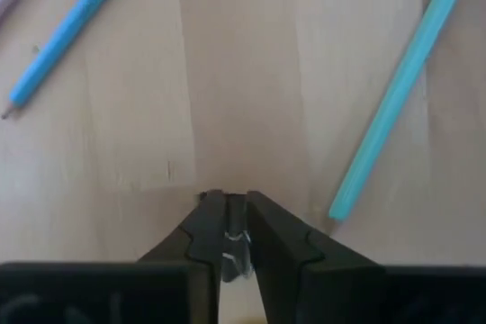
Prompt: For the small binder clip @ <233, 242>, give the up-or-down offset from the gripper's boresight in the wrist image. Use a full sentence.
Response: For the arm to point straight at the small binder clip @ <233, 242>, its up/down shift in the gripper's own frame is 1.8 cm down.

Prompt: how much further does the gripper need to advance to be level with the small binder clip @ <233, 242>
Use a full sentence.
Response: To be level with the small binder clip @ <233, 242>, the gripper must still advance 0.6 cm.

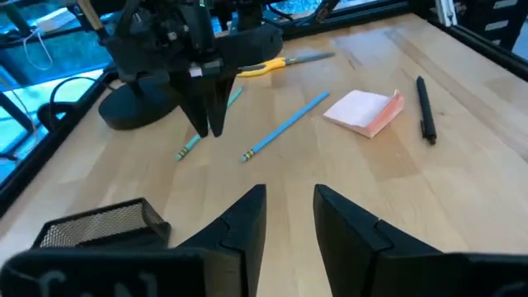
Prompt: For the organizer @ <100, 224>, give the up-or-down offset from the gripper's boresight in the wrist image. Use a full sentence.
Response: For the arm to point straight at the organizer, its up/down shift in the gripper's own frame is 12.2 cm down.

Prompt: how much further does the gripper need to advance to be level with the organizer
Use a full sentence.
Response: To be level with the organizer, the gripper must still advance 15.2 cm.

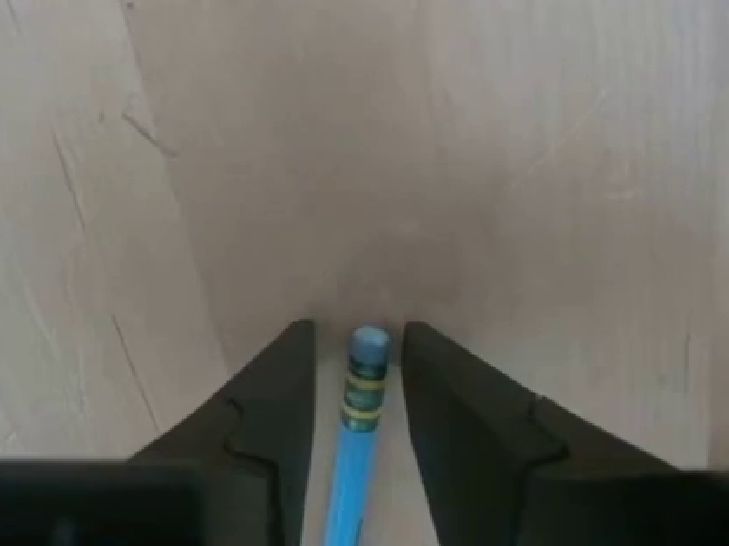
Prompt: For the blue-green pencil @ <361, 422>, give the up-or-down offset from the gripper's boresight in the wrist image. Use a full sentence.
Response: For the arm to point straight at the blue-green pencil @ <361, 422>, its up/down shift in the gripper's own frame is 0.8 cm down.

